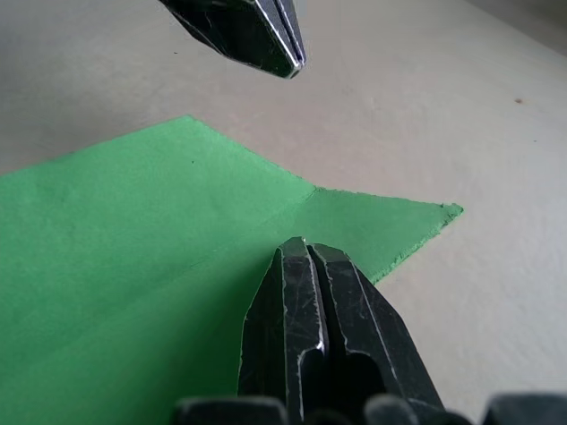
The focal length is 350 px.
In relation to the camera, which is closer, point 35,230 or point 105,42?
point 35,230

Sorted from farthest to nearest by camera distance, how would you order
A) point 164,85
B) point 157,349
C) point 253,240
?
1. point 164,85
2. point 253,240
3. point 157,349

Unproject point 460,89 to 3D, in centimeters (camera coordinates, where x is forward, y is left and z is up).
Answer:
(15.5, -8.0, 5.5)

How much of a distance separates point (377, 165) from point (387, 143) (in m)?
0.01

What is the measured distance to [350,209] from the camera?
117 mm

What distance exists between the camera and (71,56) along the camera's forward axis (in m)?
0.15

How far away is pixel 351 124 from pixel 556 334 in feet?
0.31

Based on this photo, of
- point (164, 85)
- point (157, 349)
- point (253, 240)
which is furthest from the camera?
point (164, 85)

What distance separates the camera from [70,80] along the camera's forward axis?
0.469 ft

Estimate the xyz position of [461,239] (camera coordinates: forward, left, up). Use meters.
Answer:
(0.108, -0.056, -0.008)

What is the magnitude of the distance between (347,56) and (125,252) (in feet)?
0.43

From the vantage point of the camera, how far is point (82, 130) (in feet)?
0.42

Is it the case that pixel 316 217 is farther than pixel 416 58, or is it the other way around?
pixel 416 58

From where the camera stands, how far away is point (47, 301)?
0.09m

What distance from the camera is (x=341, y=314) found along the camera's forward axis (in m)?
0.06

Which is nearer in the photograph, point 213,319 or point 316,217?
point 213,319

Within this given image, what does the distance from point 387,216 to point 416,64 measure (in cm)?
9.1

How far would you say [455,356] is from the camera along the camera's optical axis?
88 millimetres

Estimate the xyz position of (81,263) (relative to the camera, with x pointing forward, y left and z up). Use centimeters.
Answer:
(9.8, 5.7, -1.4)

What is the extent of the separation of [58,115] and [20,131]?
1.4 cm

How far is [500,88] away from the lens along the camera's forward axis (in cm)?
15.8

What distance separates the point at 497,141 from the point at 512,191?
0.03m

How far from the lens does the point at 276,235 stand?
0.11 m
